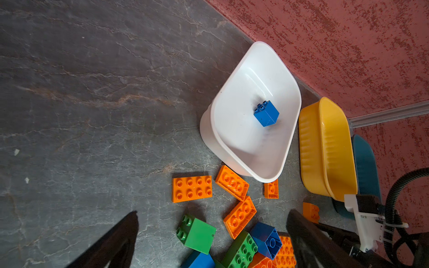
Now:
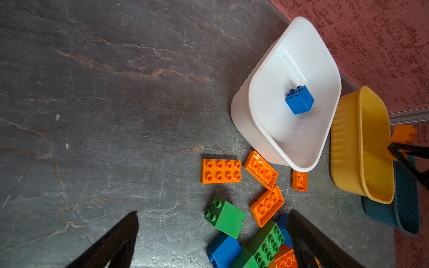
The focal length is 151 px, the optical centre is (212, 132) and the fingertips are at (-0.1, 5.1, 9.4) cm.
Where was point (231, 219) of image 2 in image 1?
[201, 235]
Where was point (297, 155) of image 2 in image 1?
[265, 166]
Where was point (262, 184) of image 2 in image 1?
[234, 196]
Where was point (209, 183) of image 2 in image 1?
[180, 201]
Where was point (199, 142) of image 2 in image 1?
[169, 162]
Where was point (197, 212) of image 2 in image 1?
[169, 231]
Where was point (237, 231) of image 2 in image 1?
[207, 246]
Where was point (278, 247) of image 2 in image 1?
[252, 257]
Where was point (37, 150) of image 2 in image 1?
out of view
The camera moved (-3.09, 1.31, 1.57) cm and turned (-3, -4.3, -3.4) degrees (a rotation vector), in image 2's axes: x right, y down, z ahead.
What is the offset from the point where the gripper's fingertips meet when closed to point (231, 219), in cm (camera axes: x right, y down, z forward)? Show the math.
Same point in image 1: (201, 235)
Lens distortion: small
With the camera's turn undone = (201, 235) rotated by (3, 4.3, 3.4) degrees = (207, 223)
Parallax in x = 207 − 231 = -24 px
Pixels from centre = 207 − 212 = -5 px
Depth = (focal length × move right − pixels from centre × move ahead) ÷ parallax = (151 × (-3.09) − (-5) × 1.57) ÷ (-24) = (-466.59 − (-7.85)) ÷ (-24) = -458.74 ÷ (-24) = 19.1 cm
Right of the camera ≈ 2.3 cm
Down from the camera ≈ 10.2 cm
Offset = (right, down, depth) − fingertips = (2.3, 10.2, 19.1) − (-0.1, 5.1, 9.4) = (2.4, 5.1, 9.7) cm
Between the fingers? no
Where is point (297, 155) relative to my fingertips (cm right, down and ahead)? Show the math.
Same point in image 1: (265, 166)
Lens distortion: small
With the camera's turn undone = (265, 166) rotated by (3, 4.3, 3.4) degrees = (275, 162)
Parallax in x = 275 − 297 = -22 px
Pixels from centre = 275 − 212 = 63 px
Depth = (focal length × move right − pixels from centre × move ahead) ÷ parallax = (151 × (-3.09) − 63 × 1.57) ÷ (-22) = (-466.59 − 98.91) ÷ (-22) = -565.5 ÷ (-22) = 25.7 cm
Right of the camera ≈ 14.4 cm
Down from the camera ≈ 3.6 cm
Offset = (right, down, depth) − fingertips = (14.4, 3.6, 25.7) − (-0.1, 5.1, 9.4) = (14.5, -1.5, 16.3) cm
Between the fingers? no
